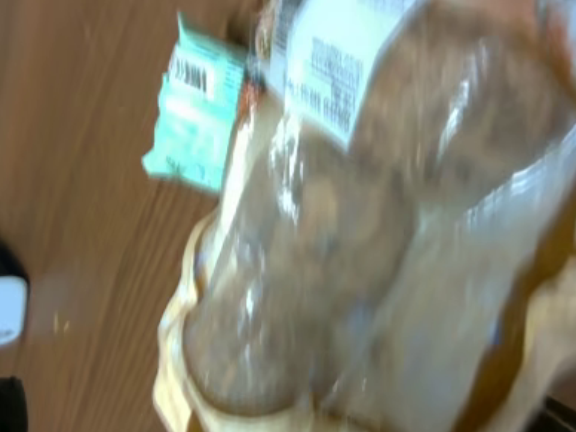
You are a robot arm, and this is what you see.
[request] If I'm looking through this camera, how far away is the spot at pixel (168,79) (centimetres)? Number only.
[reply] 23.5
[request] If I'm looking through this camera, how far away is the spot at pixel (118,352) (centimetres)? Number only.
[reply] 37.2
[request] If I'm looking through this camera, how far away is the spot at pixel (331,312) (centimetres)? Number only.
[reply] 12.4
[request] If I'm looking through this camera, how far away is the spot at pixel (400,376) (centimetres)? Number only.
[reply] 10.6
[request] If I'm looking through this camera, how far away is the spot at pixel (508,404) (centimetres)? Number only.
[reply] 8.4
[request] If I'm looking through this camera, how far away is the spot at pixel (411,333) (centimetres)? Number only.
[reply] 10.3
